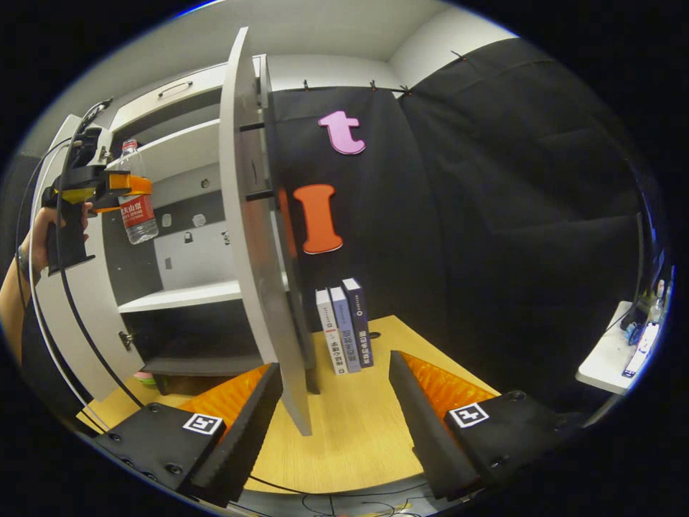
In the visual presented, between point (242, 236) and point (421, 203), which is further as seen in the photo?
point (421, 203)

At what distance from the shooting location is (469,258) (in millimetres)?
901

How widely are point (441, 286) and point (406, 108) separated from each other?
108.8 cm

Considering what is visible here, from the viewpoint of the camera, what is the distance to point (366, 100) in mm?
916

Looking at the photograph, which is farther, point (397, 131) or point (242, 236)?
point (397, 131)

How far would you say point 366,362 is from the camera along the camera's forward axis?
0.666 meters

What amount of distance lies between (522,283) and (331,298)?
2.351 feet

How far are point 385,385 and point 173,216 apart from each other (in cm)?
96.7

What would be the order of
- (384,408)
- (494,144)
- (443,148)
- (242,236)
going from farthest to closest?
(443,148), (494,144), (384,408), (242,236)

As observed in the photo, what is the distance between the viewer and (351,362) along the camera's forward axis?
2.121ft

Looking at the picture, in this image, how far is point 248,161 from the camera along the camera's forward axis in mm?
266

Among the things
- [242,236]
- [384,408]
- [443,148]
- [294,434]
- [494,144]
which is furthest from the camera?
[443,148]

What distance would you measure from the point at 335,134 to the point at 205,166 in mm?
564

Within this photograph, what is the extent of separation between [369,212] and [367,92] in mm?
788

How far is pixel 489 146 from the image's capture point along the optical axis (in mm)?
675

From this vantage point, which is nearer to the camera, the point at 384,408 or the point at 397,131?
the point at 384,408

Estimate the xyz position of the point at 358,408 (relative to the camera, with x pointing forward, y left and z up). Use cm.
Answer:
(46.8, -4.5, -43.1)

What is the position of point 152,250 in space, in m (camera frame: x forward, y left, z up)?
(0.642, 0.721, 0.042)

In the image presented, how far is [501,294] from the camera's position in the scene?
76.6 cm

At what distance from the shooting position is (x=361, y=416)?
1.429 ft

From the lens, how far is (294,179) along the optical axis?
848 mm

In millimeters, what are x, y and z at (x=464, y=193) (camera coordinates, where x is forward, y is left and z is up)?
(858, -522, 317)

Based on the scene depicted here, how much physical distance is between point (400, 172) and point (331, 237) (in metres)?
0.467
